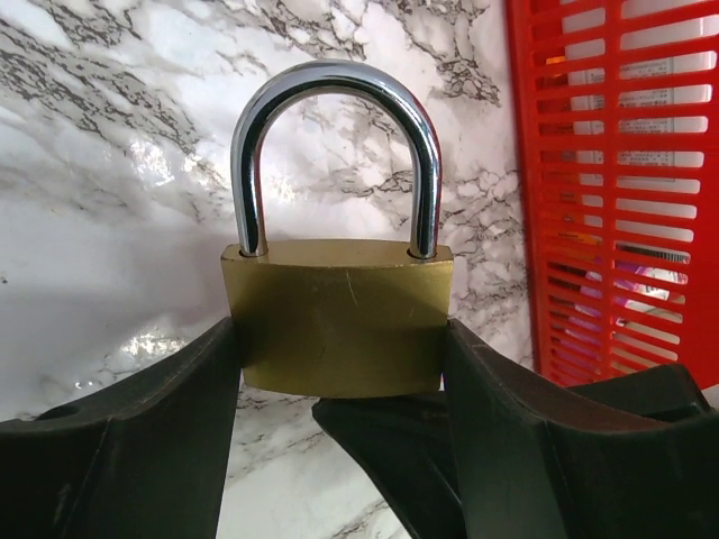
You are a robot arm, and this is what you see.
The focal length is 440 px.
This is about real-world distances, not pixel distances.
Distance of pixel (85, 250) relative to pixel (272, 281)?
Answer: about 64 millimetres
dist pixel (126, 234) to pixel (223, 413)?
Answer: about 70 millimetres
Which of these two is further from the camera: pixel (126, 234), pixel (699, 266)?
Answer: pixel (699, 266)
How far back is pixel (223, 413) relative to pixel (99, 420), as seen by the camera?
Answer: about 51 millimetres
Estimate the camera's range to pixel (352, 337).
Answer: about 130 millimetres
